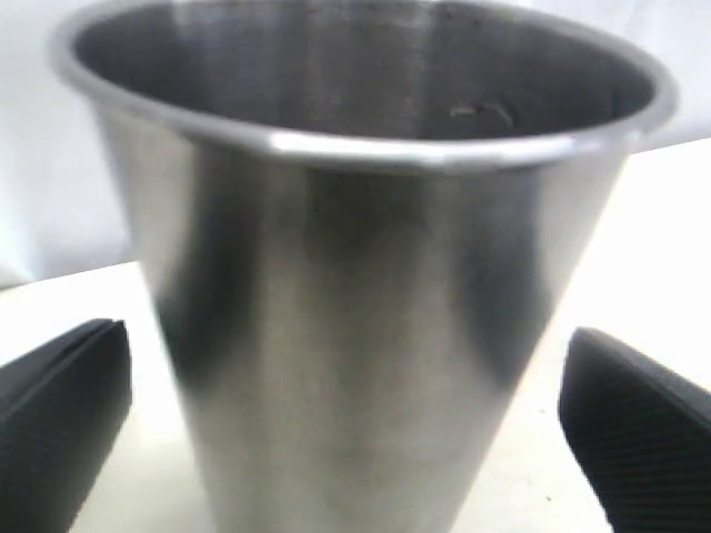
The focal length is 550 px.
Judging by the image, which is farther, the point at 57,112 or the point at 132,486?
the point at 57,112

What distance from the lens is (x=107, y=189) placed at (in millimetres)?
255

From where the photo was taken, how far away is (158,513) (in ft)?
0.546

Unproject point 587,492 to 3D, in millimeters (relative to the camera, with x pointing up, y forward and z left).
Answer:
(-83, 182, -77)

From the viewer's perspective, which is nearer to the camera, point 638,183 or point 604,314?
point 604,314

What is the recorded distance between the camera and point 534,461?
19.1 cm

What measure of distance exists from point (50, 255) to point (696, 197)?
391 millimetres

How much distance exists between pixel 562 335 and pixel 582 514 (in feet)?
0.284

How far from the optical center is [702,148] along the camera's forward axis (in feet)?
1.475

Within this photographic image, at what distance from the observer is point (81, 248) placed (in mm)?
263

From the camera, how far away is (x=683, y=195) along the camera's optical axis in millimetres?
373

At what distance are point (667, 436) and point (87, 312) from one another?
0.226 metres

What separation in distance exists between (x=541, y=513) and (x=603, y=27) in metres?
0.307

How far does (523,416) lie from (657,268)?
14.5 centimetres

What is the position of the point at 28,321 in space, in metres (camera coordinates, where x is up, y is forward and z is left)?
(-0.033, 0.232, 0.136)

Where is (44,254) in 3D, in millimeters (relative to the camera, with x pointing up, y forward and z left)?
(-6, 254, 142)

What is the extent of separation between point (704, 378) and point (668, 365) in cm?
1.4

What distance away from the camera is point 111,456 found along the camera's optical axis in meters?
0.181

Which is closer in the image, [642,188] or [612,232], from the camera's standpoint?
[612,232]

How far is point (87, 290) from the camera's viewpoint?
9.86 inches

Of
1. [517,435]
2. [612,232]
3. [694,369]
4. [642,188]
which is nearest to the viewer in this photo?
[517,435]

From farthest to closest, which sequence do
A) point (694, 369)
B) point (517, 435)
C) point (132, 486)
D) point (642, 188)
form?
1. point (642, 188)
2. point (694, 369)
3. point (517, 435)
4. point (132, 486)

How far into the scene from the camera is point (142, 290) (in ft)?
0.831
